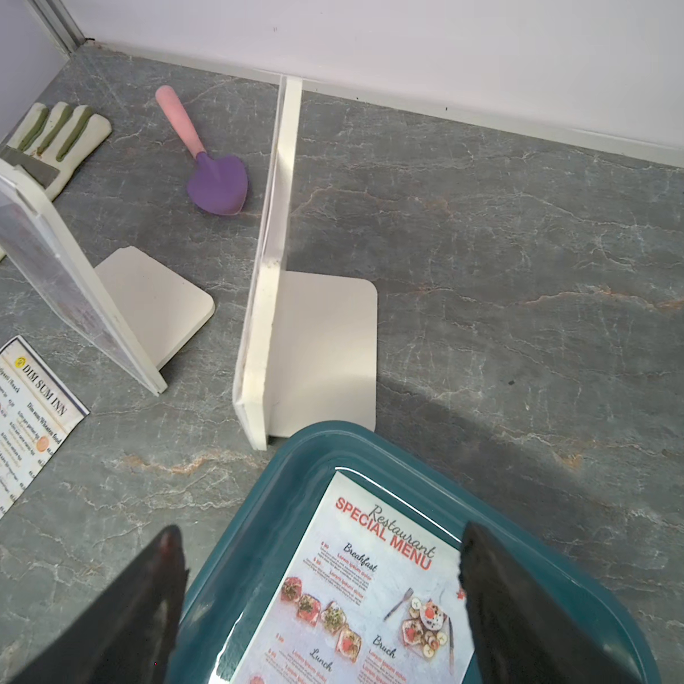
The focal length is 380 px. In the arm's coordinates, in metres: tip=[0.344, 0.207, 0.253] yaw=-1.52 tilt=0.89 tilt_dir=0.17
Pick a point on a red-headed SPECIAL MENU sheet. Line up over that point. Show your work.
Red-headed SPECIAL MENU sheet: pixel (364, 618)
Where the gripper would land: (364, 527)
Gap right in the image: about -0.003 m
Gap up in the image: about -0.058 m
Image right, in the arm's axes = (cos(yaw), sin(yaw)) = (cos(-1.52), sin(-1.52)) = (0.051, -0.999)
Image up, in the arm's axes = (-sin(yaw), cos(yaw)) = (0.999, 0.051)
Move = gap right * image right + gap up * image up = -0.003 * (0.051, -0.999) + (-0.058) * (0.999, 0.051) = (-0.058, 0.000) m
Target = tip + move = (0.344, 0.207) + (-0.058, 0.000) = (0.286, 0.207) m
Distance to move = sqrt((-0.058)^2 + 0.000^2) = 0.058 m
Lined up before moving (within 0.02 m)? 0.058 >= 0.02, so no
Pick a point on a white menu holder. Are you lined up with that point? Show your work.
White menu holder: pixel (307, 357)
Where the gripper would land: (364, 527)
Gap right in the image: about -0.049 m
Gap up in the image: about 0.137 m
Image right, in the arm's axes = (cos(yaw), sin(yaw)) = (cos(-1.52), sin(-1.52)) = (0.051, -0.999)
Image up, in the arm's axes = (-sin(yaw), cos(yaw)) = (0.999, 0.051)
Move = gap right * image right + gap up * image up = -0.049 * (0.051, -0.999) + 0.137 * (0.999, 0.051) = (0.134, 0.056) m
Target = tip + move = (0.344, 0.207) + (0.134, 0.056) = (0.478, 0.263) m
Distance to move = sqrt(0.134^2 + 0.056^2) = 0.145 m
Lined up (within 0.02 m)? 0.145 >= 0.02, so no
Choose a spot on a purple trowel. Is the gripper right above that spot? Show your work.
Purple trowel: pixel (216, 183)
Where the gripper would land: (364, 527)
Gap right in the image: about -0.160 m
Gap up in the image: about 0.340 m
Image right, in the arm's axes = (cos(yaw), sin(yaw)) = (cos(-1.52), sin(-1.52)) = (0.051, -0.999)
Image up, in the arm's axes = (-sin(yaw), cos(yaw)) = (0.999, 0.051)
Move = gap right * image right + gap up * image up = -0.160 * (0.051, -0.999) + 0.340 * (0.999, 0.051) = (0.332, 0.177) m
Target = tip + move = (0.344, 0.207) + (0.332, 0.177) = (0.676, 0.384) m
Distance to move = sqrt(0.332^2 + 0.177^2) = 0.376 m
Lined up (within 0.02 m)? 0.376 >= 0.02, so no
